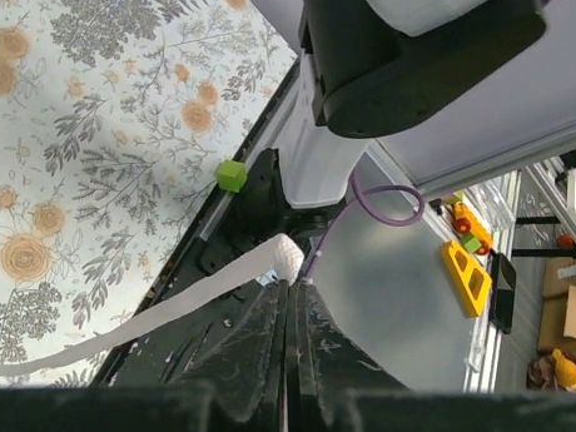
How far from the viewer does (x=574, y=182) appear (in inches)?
53.40

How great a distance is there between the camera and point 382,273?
78.7cm

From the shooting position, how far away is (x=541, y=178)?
1.30 m

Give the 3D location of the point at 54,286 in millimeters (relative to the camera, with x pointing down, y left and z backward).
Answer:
(61, 204, -473)

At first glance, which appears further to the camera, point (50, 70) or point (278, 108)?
point (278, 108)

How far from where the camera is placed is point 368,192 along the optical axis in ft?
2.66

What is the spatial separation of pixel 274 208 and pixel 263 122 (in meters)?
0.18

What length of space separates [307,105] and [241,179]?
0.27 metres

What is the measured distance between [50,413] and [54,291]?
18.98 inches

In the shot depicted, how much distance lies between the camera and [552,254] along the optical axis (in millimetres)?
1839

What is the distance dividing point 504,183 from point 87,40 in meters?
0.90

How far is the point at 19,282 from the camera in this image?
45.6cm

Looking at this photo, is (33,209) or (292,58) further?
(292,58)

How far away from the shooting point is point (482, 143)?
2.719ft

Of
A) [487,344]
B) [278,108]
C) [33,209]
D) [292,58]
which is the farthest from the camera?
[487,344]

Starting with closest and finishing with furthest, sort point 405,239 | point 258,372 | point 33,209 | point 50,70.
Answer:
point 258,372
point 33,209
point 50,70
point 405,239

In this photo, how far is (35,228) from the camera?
0.48 m

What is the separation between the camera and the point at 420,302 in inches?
32.73

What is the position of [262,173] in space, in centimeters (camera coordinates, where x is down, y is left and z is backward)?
(-5.2, 3.1, -66.4)

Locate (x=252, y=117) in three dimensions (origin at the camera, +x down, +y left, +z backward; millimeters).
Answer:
(-128, 46, -705)

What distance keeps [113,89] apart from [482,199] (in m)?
0.74

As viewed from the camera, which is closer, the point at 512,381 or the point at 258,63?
the point at 258,63

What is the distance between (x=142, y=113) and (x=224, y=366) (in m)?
0.54
